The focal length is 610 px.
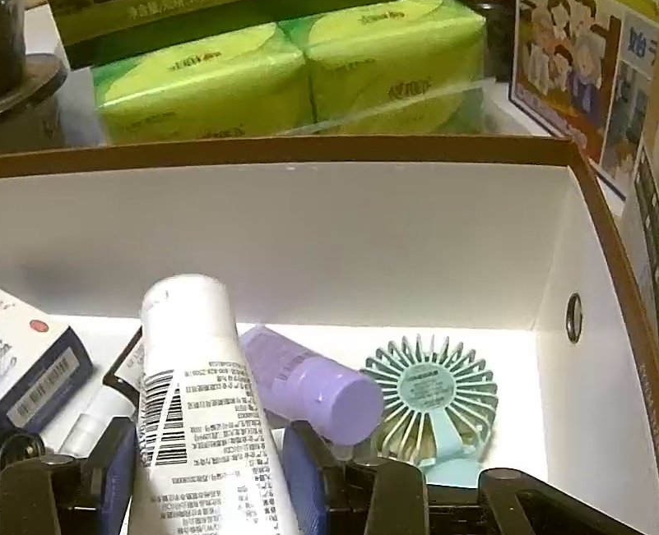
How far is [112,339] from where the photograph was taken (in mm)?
322

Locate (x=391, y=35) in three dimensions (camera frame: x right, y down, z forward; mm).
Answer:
(44, -149, 379)

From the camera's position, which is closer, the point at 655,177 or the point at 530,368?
the point at 655,177

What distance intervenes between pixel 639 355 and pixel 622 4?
255mm

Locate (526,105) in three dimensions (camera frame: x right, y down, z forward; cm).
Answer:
(16.1, -12.8, 46.4)

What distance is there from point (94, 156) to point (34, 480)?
204 mm

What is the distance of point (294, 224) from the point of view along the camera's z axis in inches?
10.79

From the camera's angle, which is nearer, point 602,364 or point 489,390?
point 602,364

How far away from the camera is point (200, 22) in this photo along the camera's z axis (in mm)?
384

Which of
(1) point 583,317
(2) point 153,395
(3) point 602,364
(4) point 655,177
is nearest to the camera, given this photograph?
(2) point 153,395

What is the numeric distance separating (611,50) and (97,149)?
0.31 m

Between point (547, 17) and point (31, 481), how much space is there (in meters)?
0.43

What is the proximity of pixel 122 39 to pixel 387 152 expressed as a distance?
0.752 feet

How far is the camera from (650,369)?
6.35 inches

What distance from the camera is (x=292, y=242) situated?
28.2 centimetres

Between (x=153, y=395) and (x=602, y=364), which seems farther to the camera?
(x=602, y=364)

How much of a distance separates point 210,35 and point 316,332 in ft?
0.71

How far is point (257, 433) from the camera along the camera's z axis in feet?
0.43

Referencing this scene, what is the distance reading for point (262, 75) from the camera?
36.0 centimetres

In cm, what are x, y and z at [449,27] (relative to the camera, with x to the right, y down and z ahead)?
(8.5, -15.9, 38.6)

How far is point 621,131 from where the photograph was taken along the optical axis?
1.208 feet

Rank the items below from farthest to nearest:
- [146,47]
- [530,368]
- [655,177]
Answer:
[146,47] → [530,368] → [655,177]

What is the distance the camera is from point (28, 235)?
29.1 centimetres
